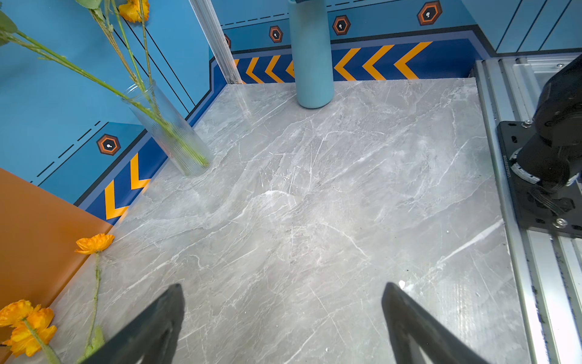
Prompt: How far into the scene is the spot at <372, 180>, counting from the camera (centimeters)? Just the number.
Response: 38.1

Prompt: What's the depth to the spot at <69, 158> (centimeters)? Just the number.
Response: 41.9

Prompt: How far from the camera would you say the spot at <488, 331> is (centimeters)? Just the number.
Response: 23.5

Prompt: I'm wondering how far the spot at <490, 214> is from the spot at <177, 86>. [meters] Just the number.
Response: 0.765

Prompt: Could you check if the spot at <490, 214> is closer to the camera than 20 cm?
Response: No

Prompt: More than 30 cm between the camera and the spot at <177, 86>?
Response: Yes

